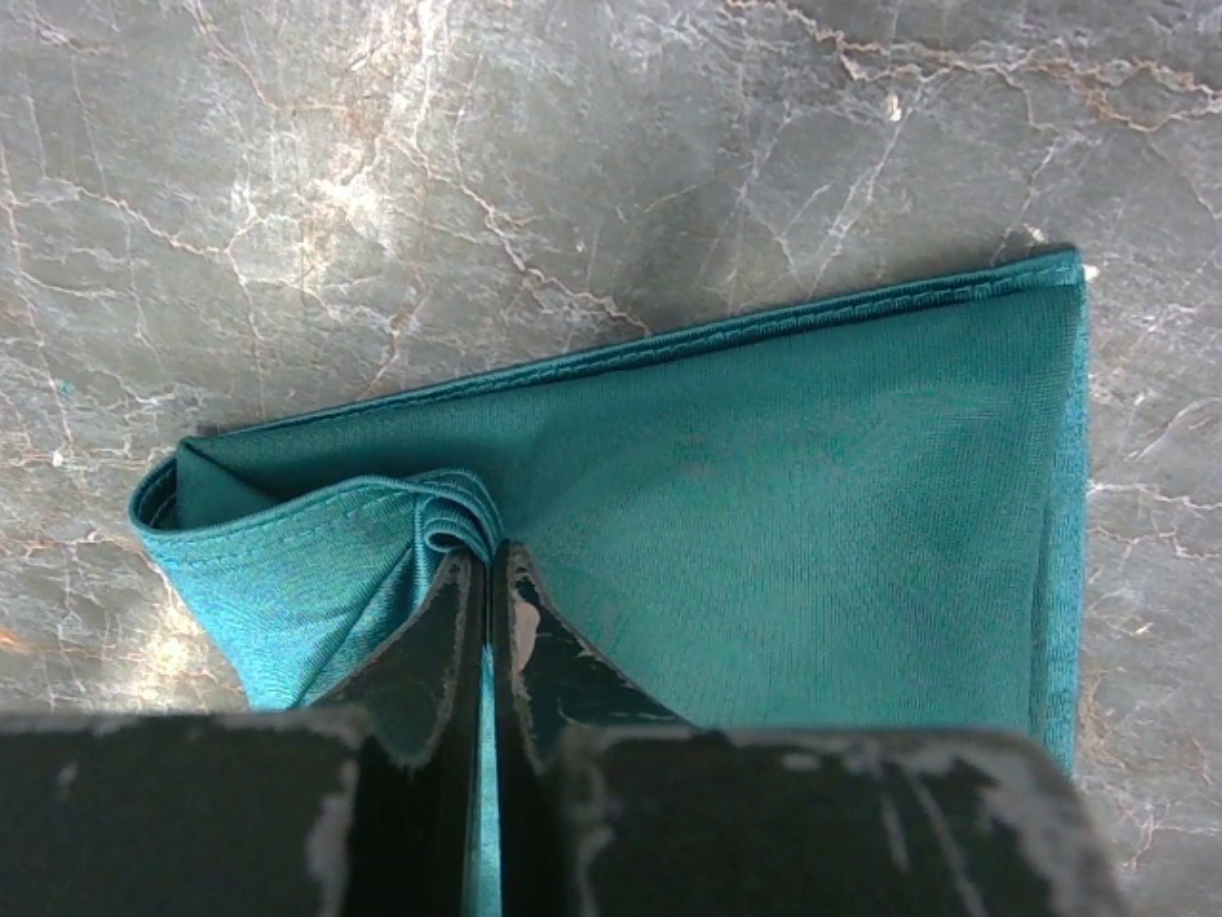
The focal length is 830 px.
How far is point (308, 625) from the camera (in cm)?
15.7
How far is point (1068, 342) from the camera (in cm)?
12.7
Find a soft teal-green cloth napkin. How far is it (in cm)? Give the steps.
Pixel: (781, 482)
Opposite edges: (159, 468), (1082, 510)
Size in the image = √((1082 − 159)² + (510 − 468)²) = 924 px
Real size ≈ 17.1 cm
Depth = focal length × real size ÷ size in the image = 830 × 17.1 ÷ 924 = 15.4 cm
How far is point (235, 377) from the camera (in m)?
0.157
